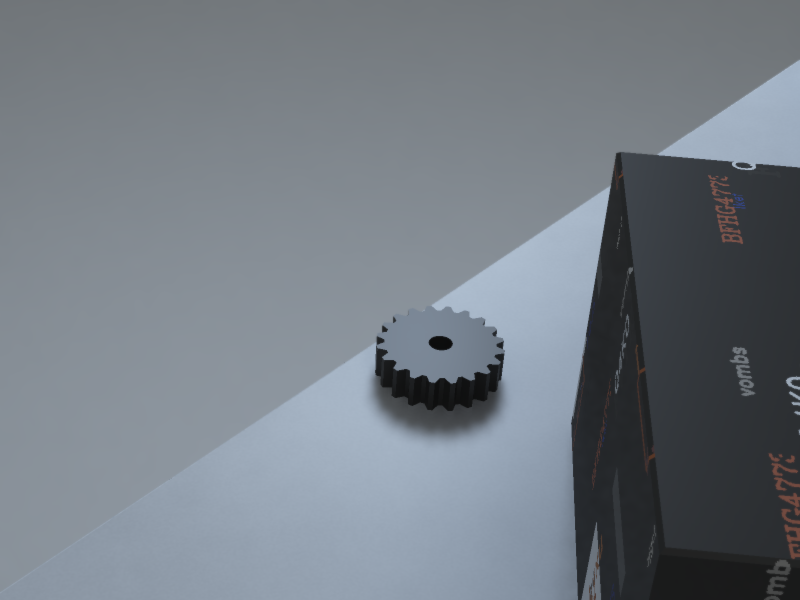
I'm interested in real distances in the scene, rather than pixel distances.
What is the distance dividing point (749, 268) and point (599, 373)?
45 mm

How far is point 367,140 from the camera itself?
2.219 metres

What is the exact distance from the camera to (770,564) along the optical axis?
7.73 inches

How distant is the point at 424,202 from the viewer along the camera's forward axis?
2068 mm

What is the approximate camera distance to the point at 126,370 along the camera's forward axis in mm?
1694

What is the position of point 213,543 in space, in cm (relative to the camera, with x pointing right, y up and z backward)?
(-4.1, -5.4, -30.1)

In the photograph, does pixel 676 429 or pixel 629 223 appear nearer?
pixel 676 429

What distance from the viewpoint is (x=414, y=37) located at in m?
2.563

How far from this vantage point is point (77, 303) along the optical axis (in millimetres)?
1804

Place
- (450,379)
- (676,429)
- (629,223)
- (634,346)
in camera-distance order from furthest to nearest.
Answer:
(450,379) → (629,223) → (634,346) → (676,429)

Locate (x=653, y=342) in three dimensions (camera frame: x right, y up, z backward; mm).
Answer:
(45, -7, -238)

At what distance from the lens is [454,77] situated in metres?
2.431

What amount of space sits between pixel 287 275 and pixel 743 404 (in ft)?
5.495

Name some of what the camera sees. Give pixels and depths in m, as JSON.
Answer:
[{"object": "gear", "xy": [439, 358], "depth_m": 0.346}]

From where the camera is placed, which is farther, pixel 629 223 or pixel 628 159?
pixel 628 159

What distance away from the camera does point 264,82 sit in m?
2.372

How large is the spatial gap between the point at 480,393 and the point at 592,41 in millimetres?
2332

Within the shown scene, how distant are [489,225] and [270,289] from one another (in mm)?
367
